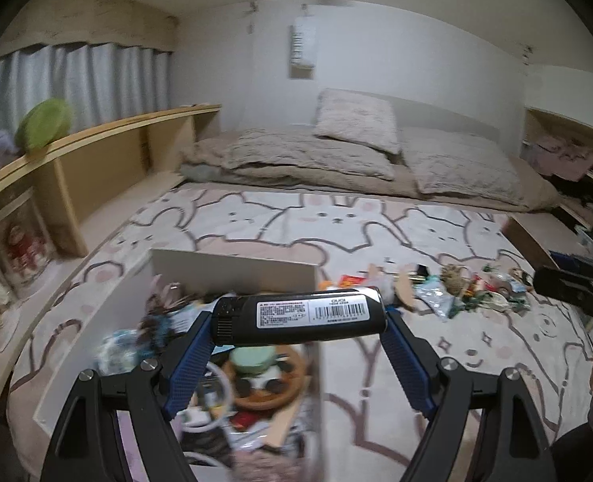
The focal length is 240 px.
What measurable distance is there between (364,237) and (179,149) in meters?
0.857

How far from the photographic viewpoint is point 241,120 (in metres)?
1.191

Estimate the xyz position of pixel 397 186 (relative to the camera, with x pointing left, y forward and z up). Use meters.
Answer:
(-0.391, 0.869, 0.212)

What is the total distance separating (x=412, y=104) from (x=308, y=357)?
1.334 metres

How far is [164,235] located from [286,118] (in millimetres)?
926

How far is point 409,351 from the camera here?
76mm

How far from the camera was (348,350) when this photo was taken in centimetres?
32.7

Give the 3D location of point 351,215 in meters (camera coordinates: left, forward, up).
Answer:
(-0.163, 0.710, 0.077)

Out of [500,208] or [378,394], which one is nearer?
[378,394]

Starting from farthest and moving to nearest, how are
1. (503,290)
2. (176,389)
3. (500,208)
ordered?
(500,208)
(503,290)
(176,389)

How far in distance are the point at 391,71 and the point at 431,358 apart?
4.514 feet

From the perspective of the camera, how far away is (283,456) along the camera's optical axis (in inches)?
5.67

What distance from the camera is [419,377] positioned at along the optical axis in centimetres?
6.4

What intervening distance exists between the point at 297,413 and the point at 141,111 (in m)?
1.271

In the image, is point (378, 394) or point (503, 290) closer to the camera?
point (378, 394)

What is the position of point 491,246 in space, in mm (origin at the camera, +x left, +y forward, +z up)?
(-609, 580, -11)

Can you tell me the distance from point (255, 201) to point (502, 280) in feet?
2.405

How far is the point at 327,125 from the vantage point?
3.072 ft

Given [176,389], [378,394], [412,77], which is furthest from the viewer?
[412,77]

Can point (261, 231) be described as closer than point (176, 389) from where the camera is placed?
No

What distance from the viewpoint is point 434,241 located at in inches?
23.64

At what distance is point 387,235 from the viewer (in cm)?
61.6

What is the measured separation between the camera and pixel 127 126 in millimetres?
503
